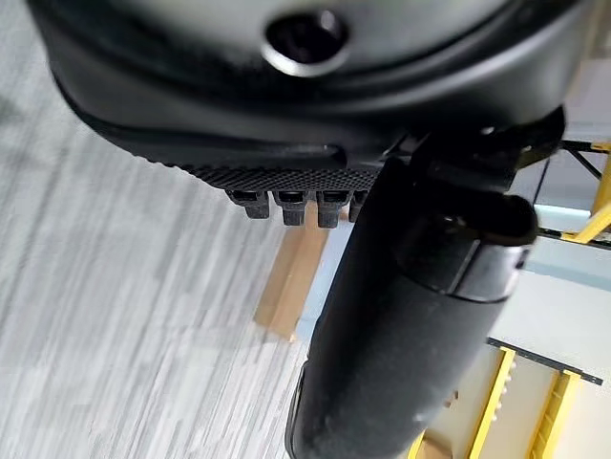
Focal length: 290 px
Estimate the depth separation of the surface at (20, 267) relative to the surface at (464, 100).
About 448 mm

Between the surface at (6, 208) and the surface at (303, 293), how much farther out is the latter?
About 515 mm

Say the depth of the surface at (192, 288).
About 831 mm

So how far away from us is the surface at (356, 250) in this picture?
About 66 mm

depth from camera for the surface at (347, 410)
About 74 mm

